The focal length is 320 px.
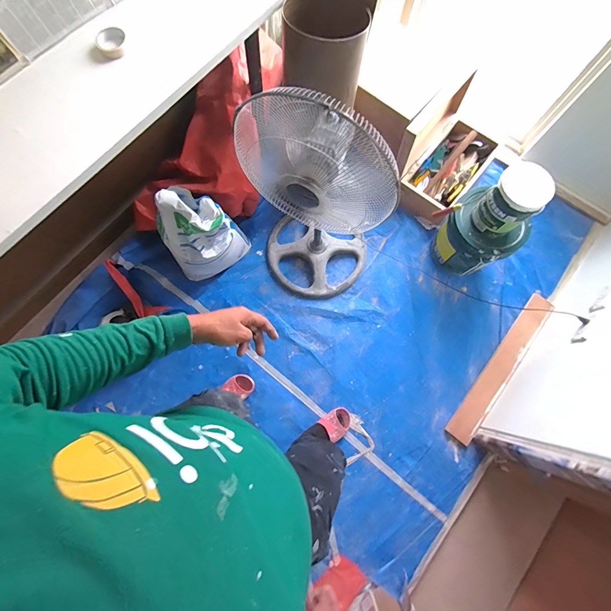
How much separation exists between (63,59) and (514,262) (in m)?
1.91

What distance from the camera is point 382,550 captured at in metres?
1.28

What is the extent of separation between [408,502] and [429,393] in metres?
0.46

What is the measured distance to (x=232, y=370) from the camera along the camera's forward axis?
1.46 metres

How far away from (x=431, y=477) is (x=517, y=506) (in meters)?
0.42

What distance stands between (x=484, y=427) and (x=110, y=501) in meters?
1.51

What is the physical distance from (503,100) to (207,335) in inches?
76.87

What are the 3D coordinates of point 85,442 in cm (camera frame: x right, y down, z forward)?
(-14.3, 8.9, 20.7)

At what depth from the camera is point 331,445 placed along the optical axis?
905 mm

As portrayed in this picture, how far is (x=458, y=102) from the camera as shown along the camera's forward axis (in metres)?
1.54

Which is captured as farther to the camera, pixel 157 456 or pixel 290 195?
pixel 290 195

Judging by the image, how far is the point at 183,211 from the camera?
1.15m

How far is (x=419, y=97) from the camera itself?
173.5 centimetres

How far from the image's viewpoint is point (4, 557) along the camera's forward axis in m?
0.14

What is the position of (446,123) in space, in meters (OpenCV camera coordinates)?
(0.707, -0.908, 1.592)

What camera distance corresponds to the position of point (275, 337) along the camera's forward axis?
1.954 feet

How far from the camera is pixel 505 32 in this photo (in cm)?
148.4

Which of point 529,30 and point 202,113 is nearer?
point 202,113

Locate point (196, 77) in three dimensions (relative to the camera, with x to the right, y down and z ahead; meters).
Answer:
(-0.314, -0.655, 0.916)

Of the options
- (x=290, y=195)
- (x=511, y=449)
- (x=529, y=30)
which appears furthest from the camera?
(x=529, y=30)

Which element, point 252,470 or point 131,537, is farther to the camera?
point 252,470

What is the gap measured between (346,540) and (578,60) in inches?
94.54

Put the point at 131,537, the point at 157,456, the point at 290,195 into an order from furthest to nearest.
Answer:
the point at 290,195
the point at 157,456
the point at 131,537
